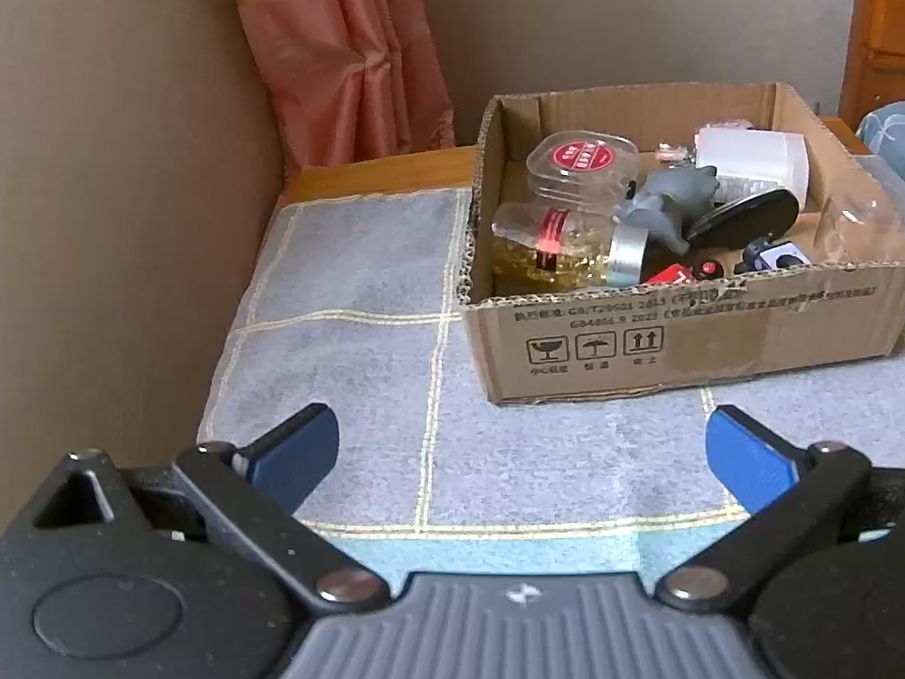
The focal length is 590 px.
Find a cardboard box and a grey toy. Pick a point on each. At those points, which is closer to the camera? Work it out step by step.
Cardboard box: pixel (690, 333), depth ≈ 28.7 cm
Grey toy: pixel (672, 197), depth ≈ 35.5 cm
Comparison: 28.7 < 35.5
Closer to the camera: cardboard box
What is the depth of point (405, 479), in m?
0.291
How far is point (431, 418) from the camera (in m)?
0.320
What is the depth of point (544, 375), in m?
0.303
